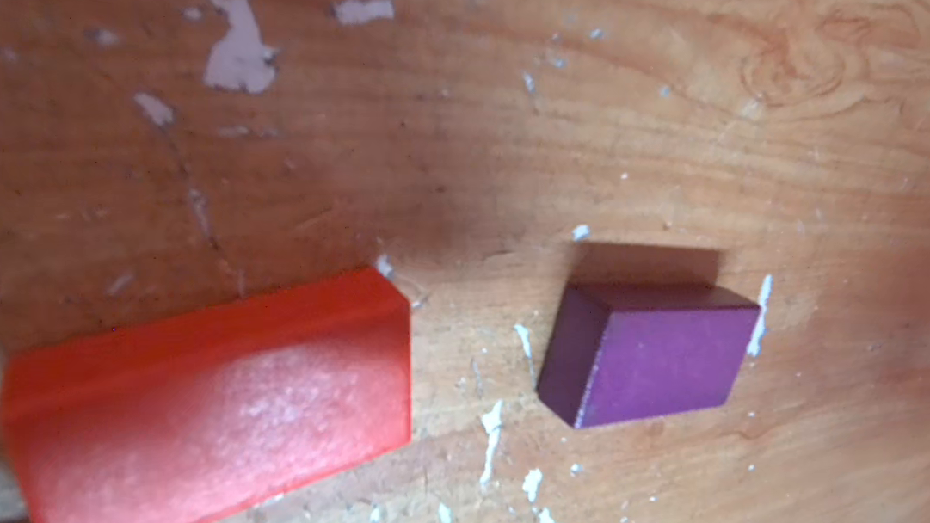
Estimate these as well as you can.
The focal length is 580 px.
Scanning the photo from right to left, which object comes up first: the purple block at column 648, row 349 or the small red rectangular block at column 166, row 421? the purple block
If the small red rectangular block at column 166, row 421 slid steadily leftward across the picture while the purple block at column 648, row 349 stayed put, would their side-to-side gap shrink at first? no
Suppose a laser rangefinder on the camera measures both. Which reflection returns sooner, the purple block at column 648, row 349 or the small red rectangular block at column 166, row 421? the small red rectangular block
